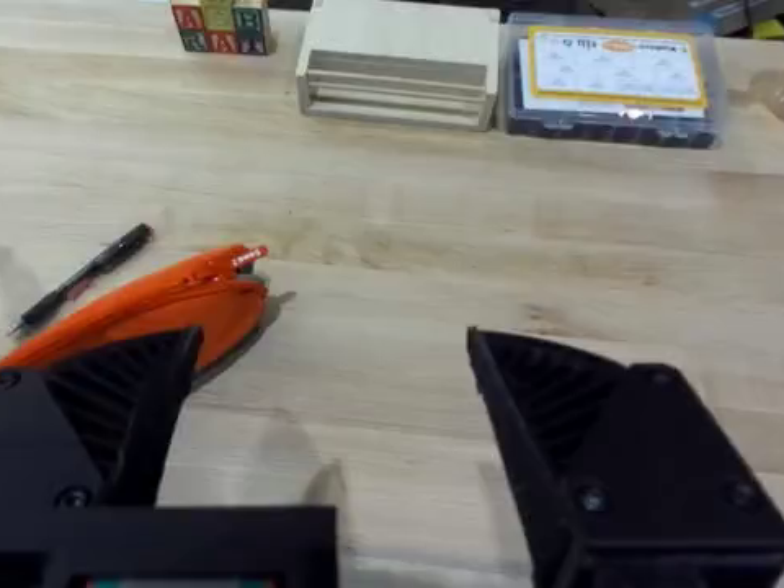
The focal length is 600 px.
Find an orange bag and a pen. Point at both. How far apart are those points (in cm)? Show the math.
Orange bag: at (200, 293), depth ≈ 41.3 cm
Pen: at (134, 239), depth ≈ 52.2 cm
Difference across the image ≈ 9.2 cm
Depth difference = 52.2 - 41.3 = 10.9 cm
Straight-line distance = √(difference across the image² + depth difference²) = √(9.2² + 10.9²) = 14.3 cm
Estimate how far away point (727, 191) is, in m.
0.543
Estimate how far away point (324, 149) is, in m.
0.573
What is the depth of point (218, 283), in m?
0.416
